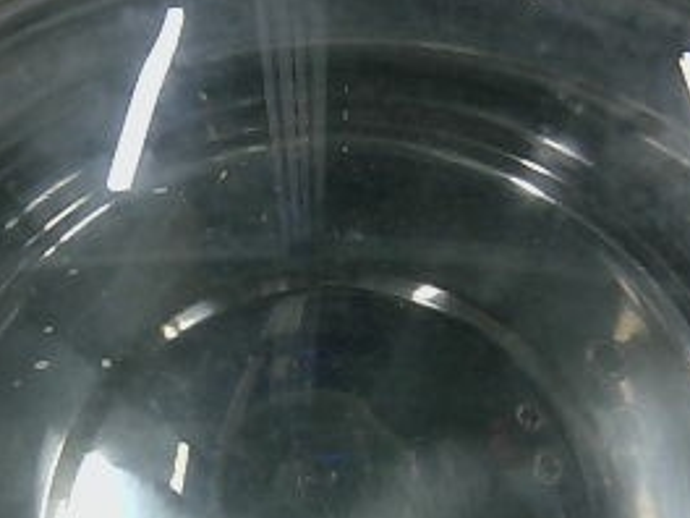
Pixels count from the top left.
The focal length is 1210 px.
Operator: depth check: pixel column 226, row 132 vs pixel column 453, row 362, which is farther
Robot: Pixel column 453, row 362.
Operator: depth check: pixel column 568, row 45 vs pixel column 252, row 469, which is farther
Robot: Pixel column 252, row 469.
Operator: depth check: pixel column 558, row 385 vs pixel column 550, row 9, which is farther
Robot: Pixel column 558, row 385.
